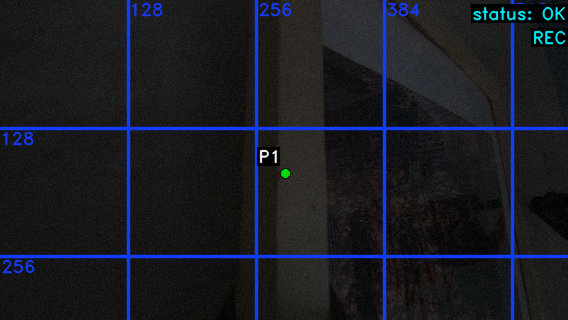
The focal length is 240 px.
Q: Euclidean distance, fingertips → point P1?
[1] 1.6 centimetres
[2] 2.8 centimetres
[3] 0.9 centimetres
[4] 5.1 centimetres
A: 4
